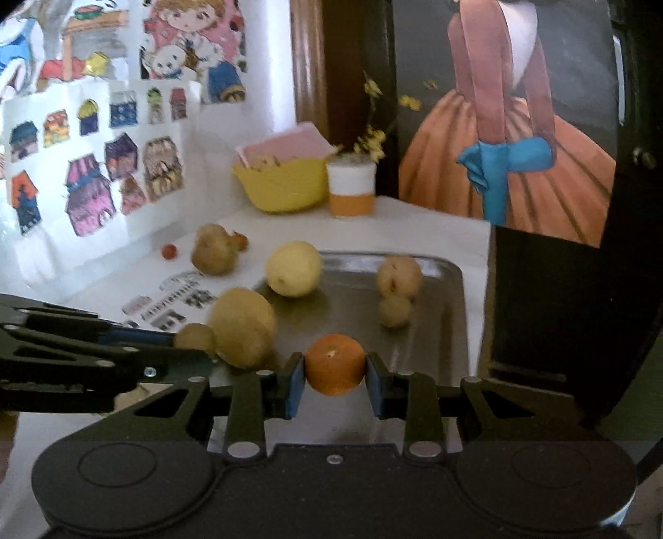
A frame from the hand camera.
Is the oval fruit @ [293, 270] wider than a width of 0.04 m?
Yes.
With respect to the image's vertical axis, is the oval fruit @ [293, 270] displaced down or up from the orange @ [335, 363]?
Up.
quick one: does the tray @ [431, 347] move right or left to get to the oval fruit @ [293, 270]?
Left.
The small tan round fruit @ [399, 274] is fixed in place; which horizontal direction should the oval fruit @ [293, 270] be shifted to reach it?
Right.
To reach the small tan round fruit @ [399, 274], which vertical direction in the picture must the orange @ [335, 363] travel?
Up.
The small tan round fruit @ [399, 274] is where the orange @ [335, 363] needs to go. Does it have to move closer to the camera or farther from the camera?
Farther.
